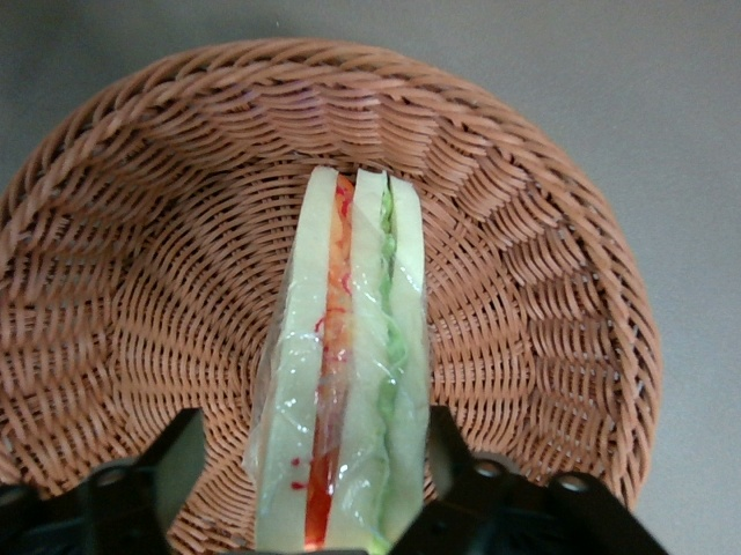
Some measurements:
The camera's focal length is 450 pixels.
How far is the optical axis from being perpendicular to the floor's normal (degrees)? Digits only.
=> 79
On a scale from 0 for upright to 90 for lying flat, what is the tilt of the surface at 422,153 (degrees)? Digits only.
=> 32
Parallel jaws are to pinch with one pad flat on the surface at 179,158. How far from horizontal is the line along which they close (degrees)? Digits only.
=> 29
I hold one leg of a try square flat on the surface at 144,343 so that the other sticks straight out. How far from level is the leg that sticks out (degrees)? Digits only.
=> 89
